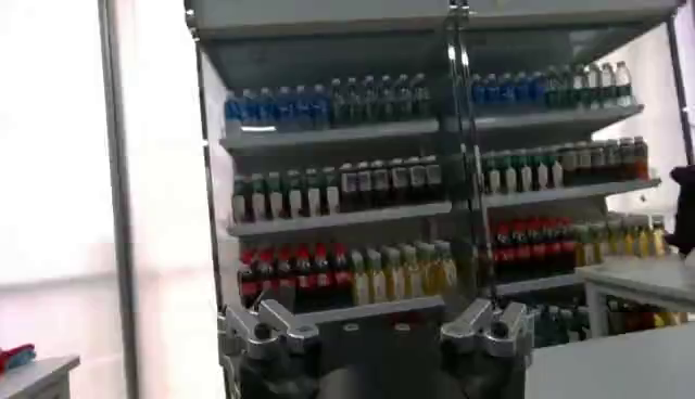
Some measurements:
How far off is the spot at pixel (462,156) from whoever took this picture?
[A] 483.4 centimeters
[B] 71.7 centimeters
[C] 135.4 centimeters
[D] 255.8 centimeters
C

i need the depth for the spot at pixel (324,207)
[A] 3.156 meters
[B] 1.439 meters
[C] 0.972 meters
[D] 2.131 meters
B

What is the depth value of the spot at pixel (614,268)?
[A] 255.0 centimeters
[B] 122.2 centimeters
B

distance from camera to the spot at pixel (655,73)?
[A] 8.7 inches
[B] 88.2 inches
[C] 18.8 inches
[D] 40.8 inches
B

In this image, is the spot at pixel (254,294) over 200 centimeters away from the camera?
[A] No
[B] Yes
A

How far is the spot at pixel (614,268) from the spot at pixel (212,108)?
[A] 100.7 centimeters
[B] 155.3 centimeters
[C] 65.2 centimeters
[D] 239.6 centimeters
B

